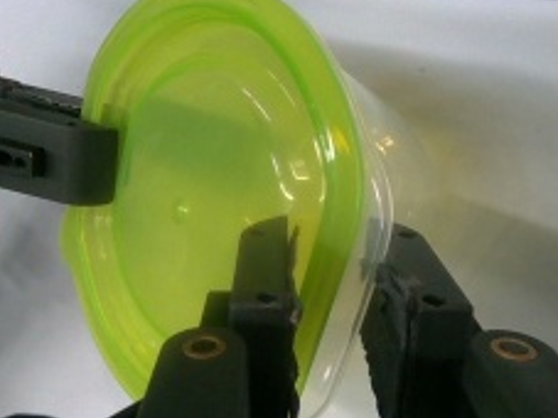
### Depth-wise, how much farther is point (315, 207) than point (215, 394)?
0.046 m.

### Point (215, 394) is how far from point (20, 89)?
0.143 m.

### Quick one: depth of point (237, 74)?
0.121 m.

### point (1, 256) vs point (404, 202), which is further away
Point (1, 256).

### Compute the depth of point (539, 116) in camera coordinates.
0.152 m.

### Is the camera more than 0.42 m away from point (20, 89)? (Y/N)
N.

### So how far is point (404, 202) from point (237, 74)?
0.069 m.

